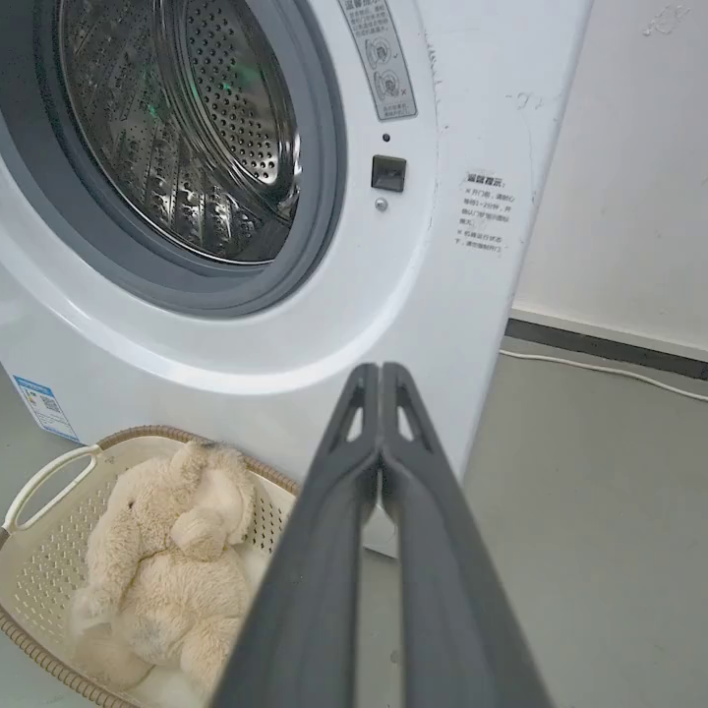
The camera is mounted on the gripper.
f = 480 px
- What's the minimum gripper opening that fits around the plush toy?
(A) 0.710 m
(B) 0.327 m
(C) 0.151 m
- C
